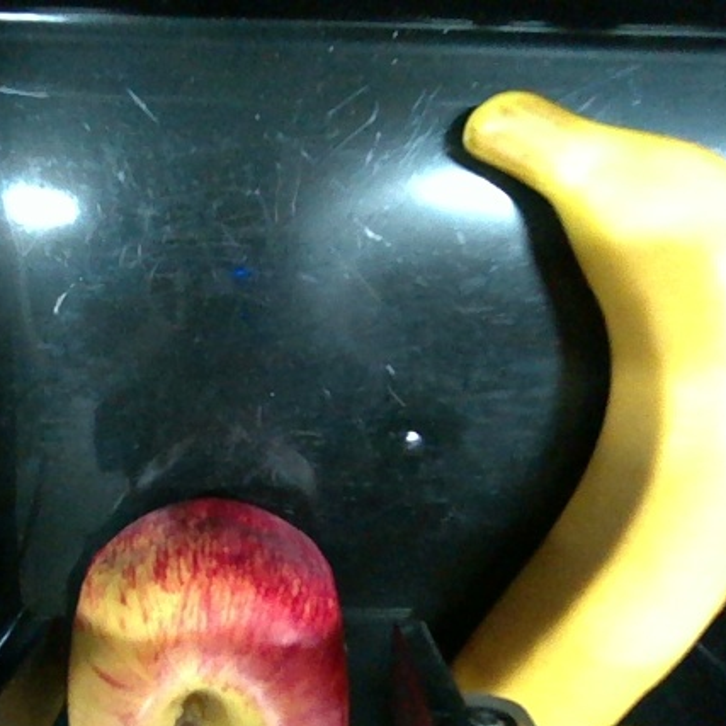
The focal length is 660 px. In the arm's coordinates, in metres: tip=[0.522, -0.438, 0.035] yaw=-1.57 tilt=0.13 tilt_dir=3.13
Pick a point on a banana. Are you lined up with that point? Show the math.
Banana: pixel (670, 427)
Spot straight below the gripper: (225, 664)
Gap right in the picture: about 0.103 m
Gap up in the picture: about 0.059 m
Picture right, in the arm's axes = (cos(yaw), sin(yaw)) = (cos(-1.57), sin(-1.57)) = (0.001, -1.000)
Picture up, in the arm's axes = (-sin(yaw), cos(yaw)) = (1.000, 0.001)
Move = gap right * picture right + gap up * picture up = 0.103 * (0.001, -1.000) + 0.059 * (1.000, 0.001) = (0.059, -0.103) m
New position = tip + move = (0.522, -0.438) + (0.059, -0.103) = (0.581, -0.541) m
Length of the move = sqrt(0.059^2 + (-0.103)^2) = 0.119 m
Lined up (within 0.02 m)? 0.119 >= 0.02, so no
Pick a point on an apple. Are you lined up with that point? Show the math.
Apple: pixel (208, 653)
Spot straight below the gripper: (225, 664)
Gap right in the picture: about -0.001 m
Gap up in the picture: about 0.024 m
Picture right, in the arm's axes = (cos(yaw), sin(yaw)) = (cos(-1.57), sin(-1.57)) = (0.001, -1.000)
Picture up, in the arm's axes = (-sin(yaw), cos(yaw)) = (1.000, 0.001)
Move = gap right * picture right + gap up * picture up = -0.001 * (0.001, -1.000) + 0.024 * (1.000, 0.001) = (0.024, 0.001) m
New position = tip + move = (0.522, -0.438) + (0.024, 0.001) = (0.546, -0.437) m
Length of the move = sqrt(0.024^2 + 0.001^2) = 0.024 m
Lined up (within 0.02 m)? 0.024 >= 0.02, so no
